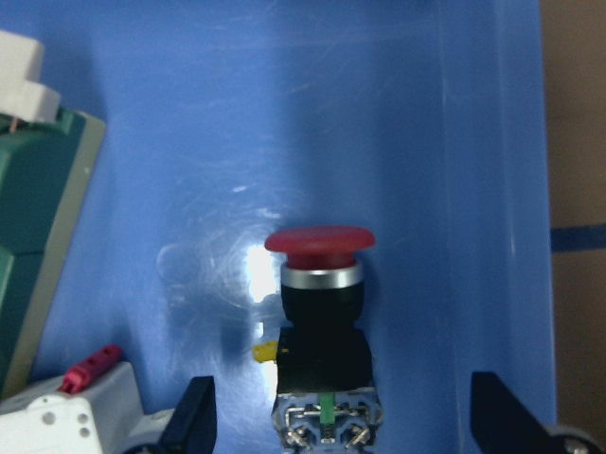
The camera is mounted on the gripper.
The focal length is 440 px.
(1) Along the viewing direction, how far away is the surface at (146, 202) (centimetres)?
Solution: About 16.8 centimetres.
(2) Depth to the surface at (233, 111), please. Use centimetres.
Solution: 16.7 centimetres.
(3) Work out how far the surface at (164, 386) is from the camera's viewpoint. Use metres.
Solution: I'd estimate 0.171 metres.
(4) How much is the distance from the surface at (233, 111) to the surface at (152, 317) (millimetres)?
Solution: Around 86 millimetres, point to point.
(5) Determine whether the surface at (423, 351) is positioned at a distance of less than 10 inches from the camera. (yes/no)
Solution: yes
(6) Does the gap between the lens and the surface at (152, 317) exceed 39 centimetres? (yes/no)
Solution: no
